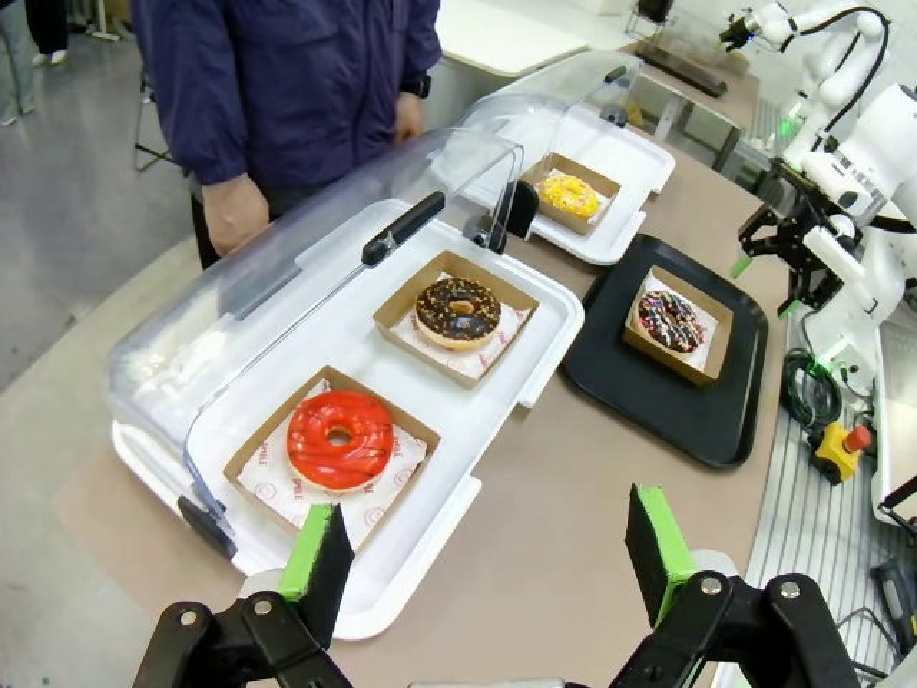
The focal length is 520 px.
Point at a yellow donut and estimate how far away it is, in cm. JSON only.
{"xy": [565, 192], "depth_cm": 74.1}
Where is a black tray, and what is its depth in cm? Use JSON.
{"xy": [708, 422], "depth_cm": 56.9}
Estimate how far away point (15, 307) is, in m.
1.329
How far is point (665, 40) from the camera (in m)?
1.712
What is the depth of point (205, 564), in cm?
37.5
